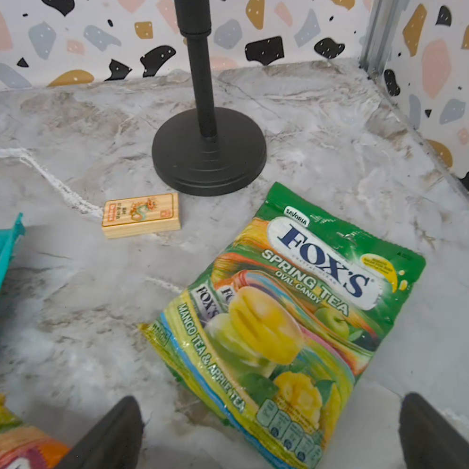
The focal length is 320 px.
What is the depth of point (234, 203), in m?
0.29
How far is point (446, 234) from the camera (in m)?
0.28
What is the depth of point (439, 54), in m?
0.39
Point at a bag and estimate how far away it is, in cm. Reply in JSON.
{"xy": [270, 335], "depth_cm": 19.1}
